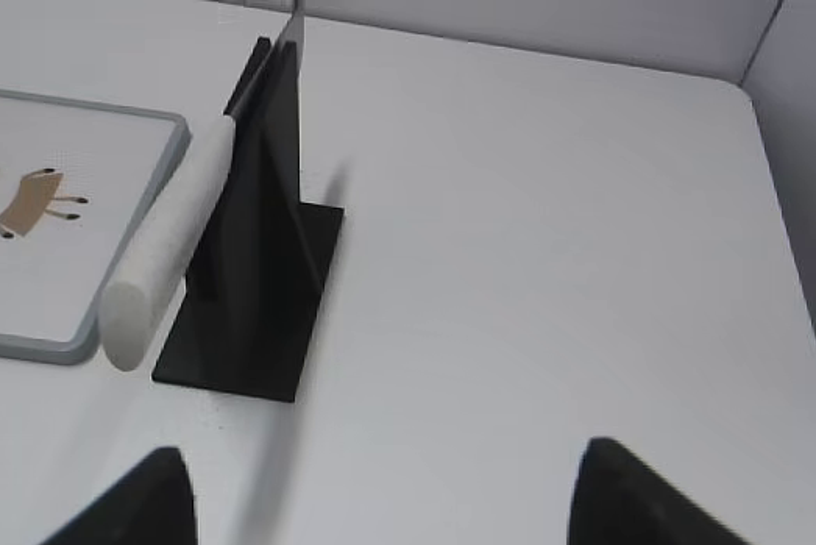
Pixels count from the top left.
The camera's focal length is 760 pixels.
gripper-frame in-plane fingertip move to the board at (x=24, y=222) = Left by 22 cm, down by 5 cm
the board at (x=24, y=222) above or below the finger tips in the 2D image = Above
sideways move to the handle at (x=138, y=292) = Left by 8 cm
